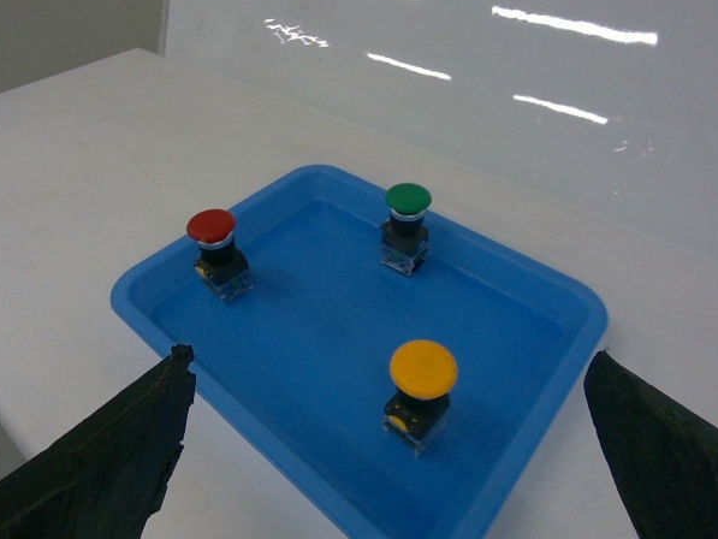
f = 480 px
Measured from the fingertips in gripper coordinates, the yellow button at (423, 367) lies 35 mm to the right, 118 mm down and 131 mm forward.
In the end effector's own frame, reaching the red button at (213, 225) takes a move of 113 mm to the left, 93 mm down and 260 mm forward.
